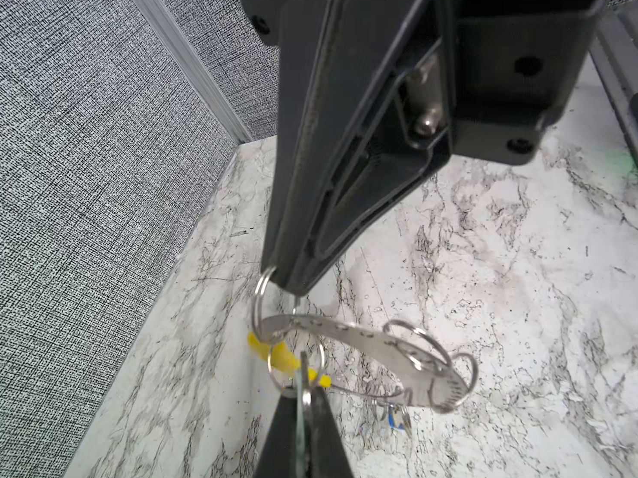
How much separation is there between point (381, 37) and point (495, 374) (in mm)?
306

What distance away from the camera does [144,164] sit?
23.53 inches

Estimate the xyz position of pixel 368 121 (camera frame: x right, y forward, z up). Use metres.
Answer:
(0.013, 0.076, 0.028)

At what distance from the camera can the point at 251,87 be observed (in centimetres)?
71.8

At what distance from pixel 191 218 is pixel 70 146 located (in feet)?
0.864

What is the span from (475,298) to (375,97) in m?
0.311

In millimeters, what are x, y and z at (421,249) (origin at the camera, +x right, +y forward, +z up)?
(131, 385, -13)

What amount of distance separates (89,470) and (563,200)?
716mm

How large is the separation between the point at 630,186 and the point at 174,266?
69.9 centimetres

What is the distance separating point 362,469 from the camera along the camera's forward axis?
0.280m

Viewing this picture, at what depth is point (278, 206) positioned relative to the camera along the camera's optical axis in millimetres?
84

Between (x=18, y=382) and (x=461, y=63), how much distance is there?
0.646 m

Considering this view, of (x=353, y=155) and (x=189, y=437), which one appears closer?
(x=353, y=155)

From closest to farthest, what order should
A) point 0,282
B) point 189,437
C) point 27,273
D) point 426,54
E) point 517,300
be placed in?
point 426,54, point 517,300, point 189,437, point 0,282, point 27,273

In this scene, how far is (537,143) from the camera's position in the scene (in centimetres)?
9.6

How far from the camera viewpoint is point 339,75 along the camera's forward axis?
0.244ft

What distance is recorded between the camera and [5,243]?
406 mm

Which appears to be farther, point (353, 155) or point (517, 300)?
point (517, 300)

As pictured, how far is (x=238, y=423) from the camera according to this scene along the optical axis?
35.2cm

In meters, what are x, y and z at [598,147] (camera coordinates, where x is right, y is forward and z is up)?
(0.330, 0.366, 0.103)

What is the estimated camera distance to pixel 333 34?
3.05 inches

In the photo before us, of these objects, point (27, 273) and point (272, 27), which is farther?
point (27, 273)

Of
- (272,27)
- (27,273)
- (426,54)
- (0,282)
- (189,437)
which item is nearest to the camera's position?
(426,54)
